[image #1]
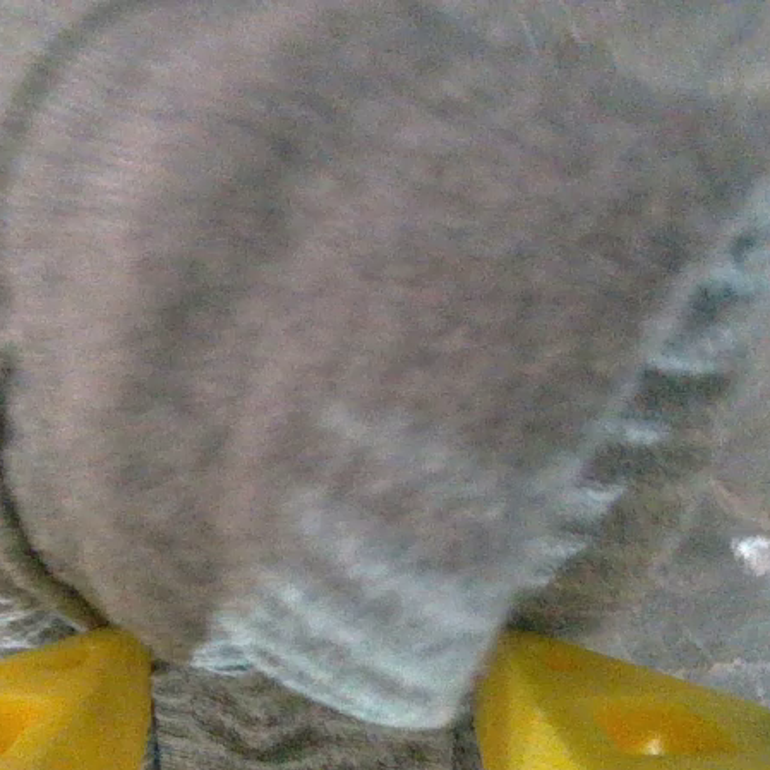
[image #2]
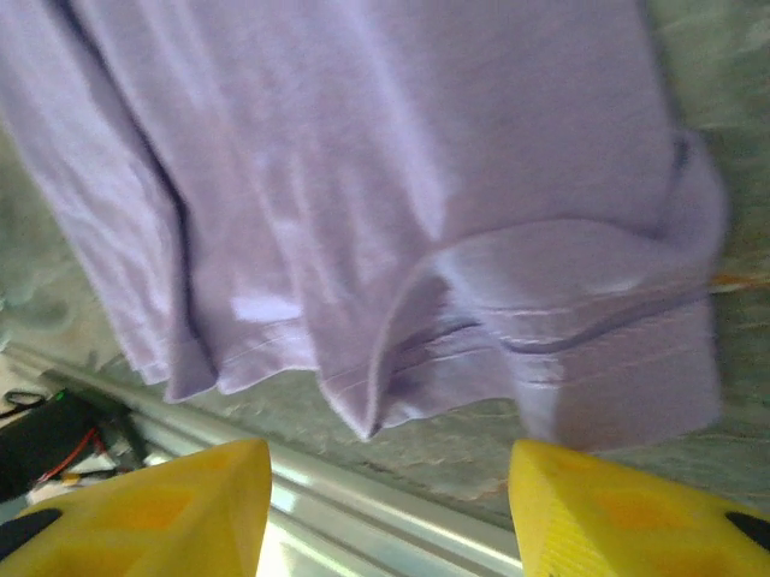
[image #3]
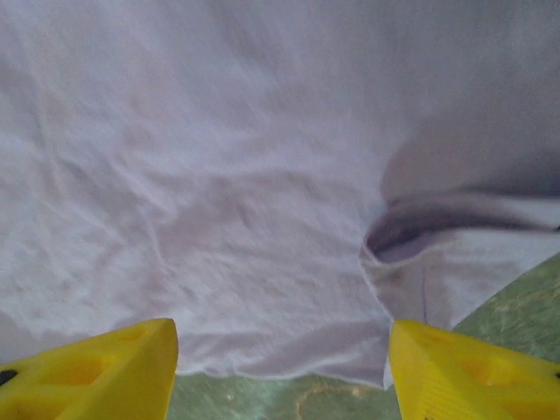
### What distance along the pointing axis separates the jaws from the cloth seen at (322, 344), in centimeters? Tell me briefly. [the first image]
0.6 cm or so.

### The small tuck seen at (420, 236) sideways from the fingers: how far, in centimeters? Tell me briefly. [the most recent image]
For the small tuck seen at (420, 236): 6.0 cm right.

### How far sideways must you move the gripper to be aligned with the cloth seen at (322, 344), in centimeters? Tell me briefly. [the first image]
0.1 cm right or so.

